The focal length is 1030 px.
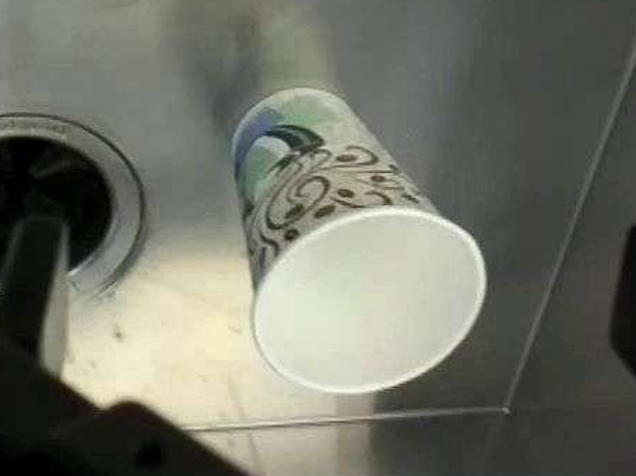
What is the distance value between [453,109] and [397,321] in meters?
0.132

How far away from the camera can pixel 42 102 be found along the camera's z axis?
428 mm

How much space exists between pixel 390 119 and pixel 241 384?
6.94 inches

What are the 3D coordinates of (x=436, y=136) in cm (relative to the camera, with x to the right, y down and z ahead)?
(5.5, -4.9, 50.1)

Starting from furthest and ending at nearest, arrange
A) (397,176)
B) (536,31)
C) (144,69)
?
(536,31), (144,69), (397,176)

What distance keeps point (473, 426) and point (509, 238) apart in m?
0.133

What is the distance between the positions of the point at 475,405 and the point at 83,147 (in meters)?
0.295

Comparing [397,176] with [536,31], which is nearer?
[397,176]

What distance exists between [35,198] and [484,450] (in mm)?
301

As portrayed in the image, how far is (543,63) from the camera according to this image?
0.491 metres

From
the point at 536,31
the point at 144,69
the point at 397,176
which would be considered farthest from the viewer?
the point at 536,31

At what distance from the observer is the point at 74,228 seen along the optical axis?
504 mm

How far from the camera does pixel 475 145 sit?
0.511 meters

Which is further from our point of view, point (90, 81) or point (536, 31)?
point (536, 31)

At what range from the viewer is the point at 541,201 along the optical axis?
1.786 feet

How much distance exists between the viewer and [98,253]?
49.3 centimetres

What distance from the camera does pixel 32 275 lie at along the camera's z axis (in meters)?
0.133

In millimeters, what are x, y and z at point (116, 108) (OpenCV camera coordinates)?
(-88, -57, 441)

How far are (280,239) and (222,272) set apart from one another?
0.144 m

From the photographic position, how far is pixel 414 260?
0.386 m

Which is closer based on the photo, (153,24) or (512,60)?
(153,24)

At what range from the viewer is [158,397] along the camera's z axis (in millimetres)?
558

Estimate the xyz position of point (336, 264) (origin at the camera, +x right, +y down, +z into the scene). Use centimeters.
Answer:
(0.6, 0.9, 38.0)
